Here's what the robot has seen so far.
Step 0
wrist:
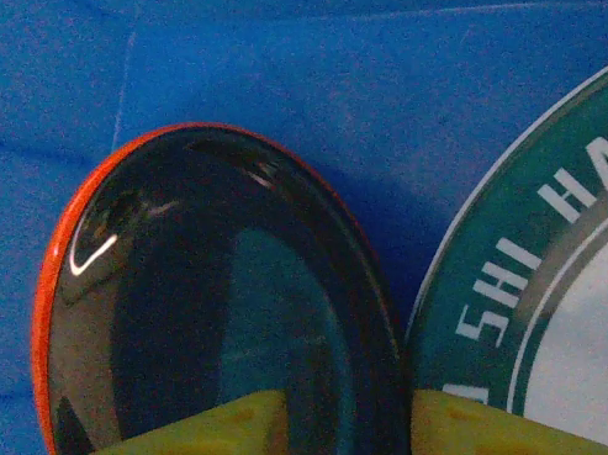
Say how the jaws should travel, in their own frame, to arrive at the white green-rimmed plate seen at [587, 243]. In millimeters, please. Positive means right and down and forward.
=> (+52, -24, +26)
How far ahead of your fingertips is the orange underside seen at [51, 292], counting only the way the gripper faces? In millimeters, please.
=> 67
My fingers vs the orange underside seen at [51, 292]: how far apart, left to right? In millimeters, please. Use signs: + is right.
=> -100
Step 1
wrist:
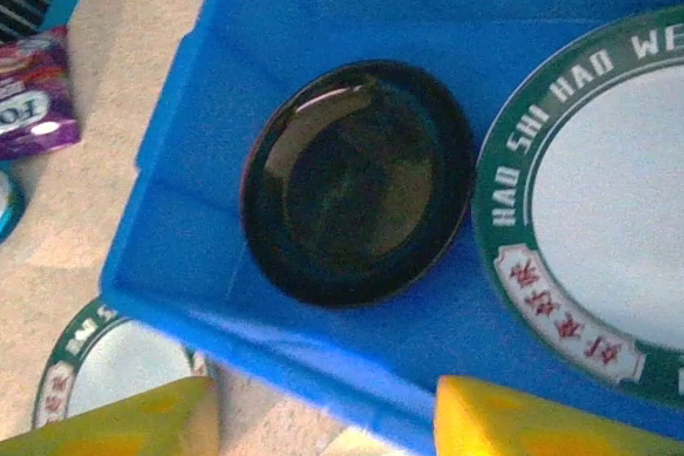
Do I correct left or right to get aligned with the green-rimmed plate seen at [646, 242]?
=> right
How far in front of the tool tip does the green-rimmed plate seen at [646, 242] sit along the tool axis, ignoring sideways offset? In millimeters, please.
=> 140
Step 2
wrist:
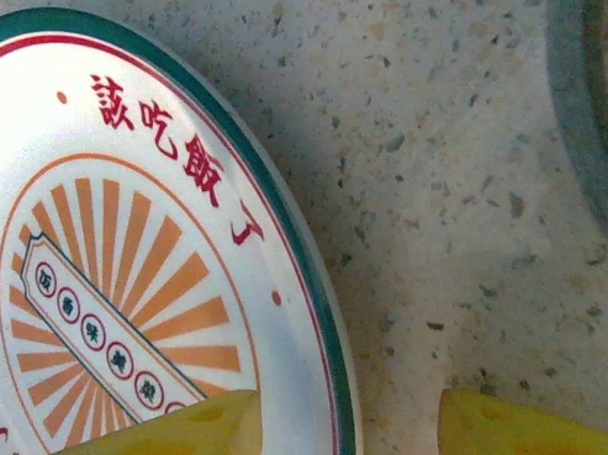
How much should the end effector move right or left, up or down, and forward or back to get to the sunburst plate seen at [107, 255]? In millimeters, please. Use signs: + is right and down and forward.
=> (-67, -8, +49)
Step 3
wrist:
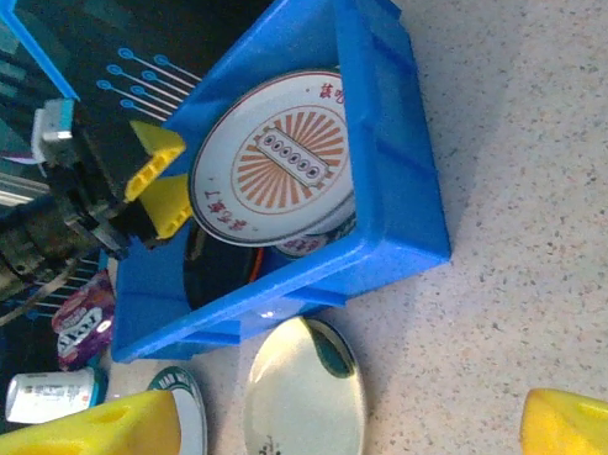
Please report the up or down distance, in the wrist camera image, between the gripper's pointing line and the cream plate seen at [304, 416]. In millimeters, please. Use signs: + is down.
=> +238
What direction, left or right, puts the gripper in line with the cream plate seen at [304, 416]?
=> left
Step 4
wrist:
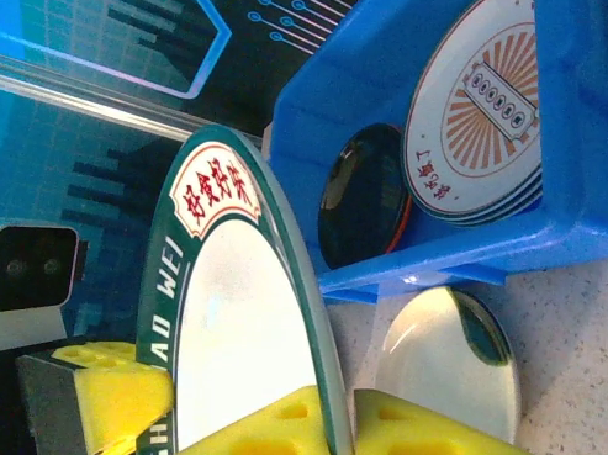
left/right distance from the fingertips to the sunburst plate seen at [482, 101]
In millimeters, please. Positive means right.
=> +102
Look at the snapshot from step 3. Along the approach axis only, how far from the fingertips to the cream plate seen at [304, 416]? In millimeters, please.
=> 223
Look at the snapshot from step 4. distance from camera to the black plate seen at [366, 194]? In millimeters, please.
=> 466
